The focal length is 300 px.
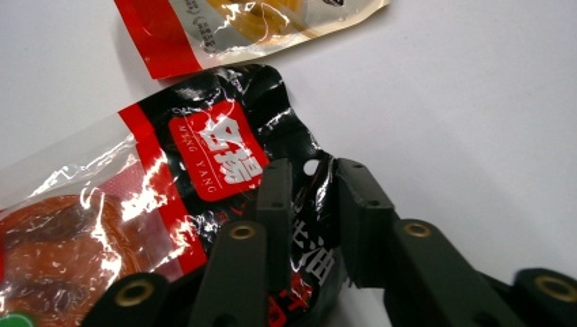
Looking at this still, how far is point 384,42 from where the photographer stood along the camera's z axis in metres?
0.15

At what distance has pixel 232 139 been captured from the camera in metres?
0.10

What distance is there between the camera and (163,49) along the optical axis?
0.13 metres

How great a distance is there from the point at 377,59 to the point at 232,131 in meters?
0.09

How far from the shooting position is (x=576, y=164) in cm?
11.7

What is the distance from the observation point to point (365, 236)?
0.231 feet

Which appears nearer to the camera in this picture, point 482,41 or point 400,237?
point 400,237

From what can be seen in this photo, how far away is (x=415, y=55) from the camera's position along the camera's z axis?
148mm

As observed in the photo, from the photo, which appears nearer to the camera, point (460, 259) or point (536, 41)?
point (460, 259)

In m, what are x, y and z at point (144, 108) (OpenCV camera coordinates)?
(-0.051, -0.020, 0.105)

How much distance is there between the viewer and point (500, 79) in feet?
0.45

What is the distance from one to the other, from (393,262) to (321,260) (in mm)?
23

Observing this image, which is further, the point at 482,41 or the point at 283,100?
the point at 482,41

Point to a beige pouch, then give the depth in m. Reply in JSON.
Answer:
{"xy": [238, 26], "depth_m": 0.138}

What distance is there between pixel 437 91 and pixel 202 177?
0.11 metres

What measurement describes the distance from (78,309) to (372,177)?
3.63 inches

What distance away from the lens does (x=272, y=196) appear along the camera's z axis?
0.245 feet

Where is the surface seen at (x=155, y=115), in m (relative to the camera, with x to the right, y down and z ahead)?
(-0.046, -0.017, 0.103)
